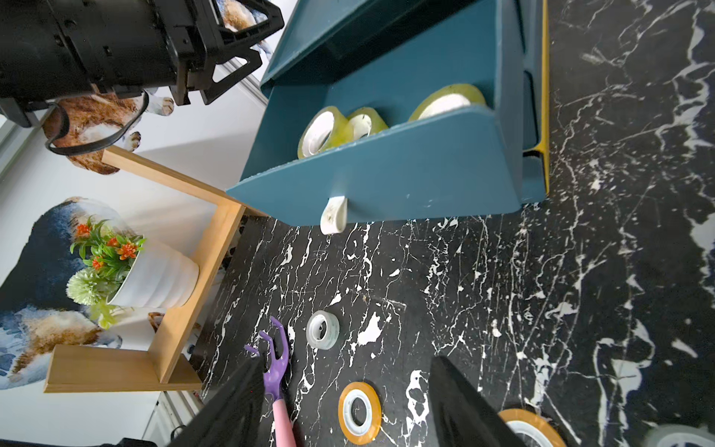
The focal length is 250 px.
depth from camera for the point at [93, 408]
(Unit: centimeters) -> 53.7 cm, roughly.
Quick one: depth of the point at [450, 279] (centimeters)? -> That's 27.7 cm.
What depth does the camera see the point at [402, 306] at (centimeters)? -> The camera is 30.0 cm from the point at [402, 306].
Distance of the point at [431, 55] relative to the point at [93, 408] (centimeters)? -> Best guess: 85.4 cm.
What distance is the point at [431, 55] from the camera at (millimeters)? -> Around 192 mm.
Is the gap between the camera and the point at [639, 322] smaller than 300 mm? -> yes
